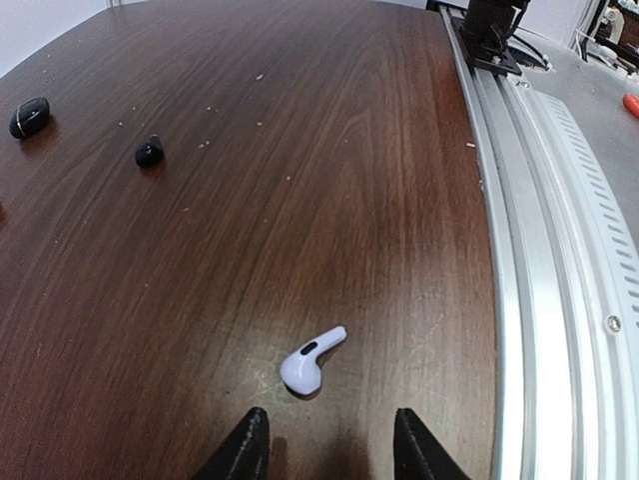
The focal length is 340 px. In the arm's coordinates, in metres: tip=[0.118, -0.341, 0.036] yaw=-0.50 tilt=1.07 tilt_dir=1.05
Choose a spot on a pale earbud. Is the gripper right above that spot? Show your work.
Pale earbud: pixel (301, 372)
Where the gripper would land: (329, 433)
Gap right in the image ~ -0.011 m
Gap up in the image ~ 0.022 m
Image right, in the arm's axes = (cos(yaw), sin(yaw)) = (cos(-0.50), sin(-0.50)) = (0.878, -0.479)
Image up, in the arm's axes = (-sin(yaw), cos(yaw)) = (0.479, 0.878)
Move = gap right * image right + gap up * image up = -0.011 * (0.878, -0.479) + 0.022 * (0.479, 0.878) = (0.001, 0.025) m
Goal = tip + move = (0.118, -0.341) + (0.001, 0.025) = (0.119, -0.316) m
Length of the move = sqrt(0.001**2 + 0.025**2) = 0.025 m
Lined up (within 0.02 m)? 0.025 >= 0.02, so no
